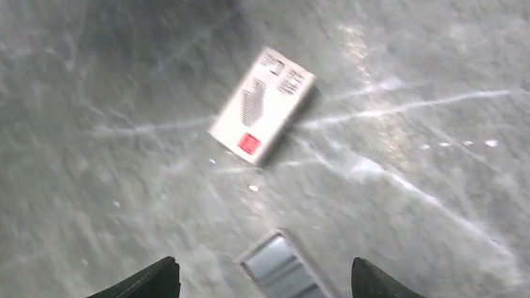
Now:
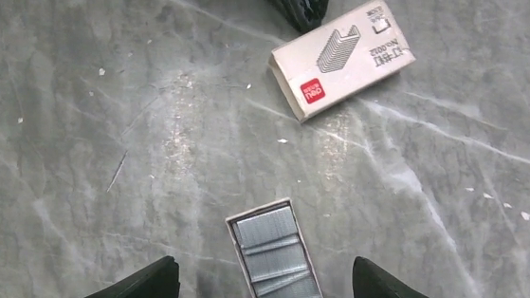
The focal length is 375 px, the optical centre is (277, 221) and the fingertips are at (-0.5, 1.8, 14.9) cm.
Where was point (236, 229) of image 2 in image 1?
[248, 267]
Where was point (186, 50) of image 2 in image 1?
[161, 160]
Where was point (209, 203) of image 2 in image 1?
[224, 260]
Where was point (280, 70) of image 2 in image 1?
[220, 141]
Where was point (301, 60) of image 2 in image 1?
[229, 126]
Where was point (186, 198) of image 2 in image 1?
[207, 265]
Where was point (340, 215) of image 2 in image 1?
[326, 223]
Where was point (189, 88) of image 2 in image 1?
[174, 185]
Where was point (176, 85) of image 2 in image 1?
[166, 187]
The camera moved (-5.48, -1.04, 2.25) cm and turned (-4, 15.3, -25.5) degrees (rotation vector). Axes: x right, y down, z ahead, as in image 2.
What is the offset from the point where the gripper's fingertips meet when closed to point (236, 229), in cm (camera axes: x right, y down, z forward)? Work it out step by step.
In image 1: (248, 267)
Lens distortion: small
Corrected for the turn = (248, 267) rotated by (4, -15.3, 25.5) degrees = (134, 203)
Parallax in x = 134 − 236 = -102 px
Pixels from centre = 134 − 277 = -143 px
Depth = (focal length × move right − pixels from centre × move ahead) ÷ parallax = (375 × (-5.48) − (-143) × 2.25) ÷ (-102) = (-2055 − (-321.75)) ÷ (-102) = -1733.25 ÷ (-102) = 17.0 cm
Right of the camera = (x − centre x) × depth ÷ focal length = (236 − 277) × 17.0 ÷ 375 = -1.9 cm
Down from the camera = (y − centre y) × depth ÷ focal length = (229 − 221) × 17.0 ÷ 375 = 0.4 cm
From the fingertips = (right, down, depth) − fingertips = (-1.9, 0.4, 17.0) − (-0.5, 1.8, 14.9) = (-1.4, -1.4, 2.1) cm
Between the fingers? no
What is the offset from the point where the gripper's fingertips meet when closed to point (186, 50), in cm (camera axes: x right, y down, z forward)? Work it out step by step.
In image 1: (161, 160)
Lens distortion: small
Corrected for the turn = (161, 160) rotated by (4, -15.3, 25.5) degrees = (90, 50)
Parallax in x = 90 − 186 = -96 px
Pixels from centre = 90 − 277 = -187 px
Depth = (focal length × move right − pixels from centre × move ahead) ÷ parallax = (375 × (-5.48) − (-187) × 2.25) ÷ (-96) = (-2055 − (-420.75)) ÷ (-96) = -1634.25 ÷ (-96) = 17.0 cm
Right of the camera = (x − centre x) × depth ÷ focal length = (186 − 277) × 17.0 ÷ 375 = -4.1 cm
Down from the camera = (y − centre y) × depth ÷ focal length = (50 − 221) × 17.0 ÷ 375 = -7.8 cm
From the fingertips = (right, down, depth) − fingertips = (-4.1, -7.8, 17.0) − (-0.5, 1.8, 14.9) = (-3.6, -9.6, 2.1) cm
Between the fingers? no
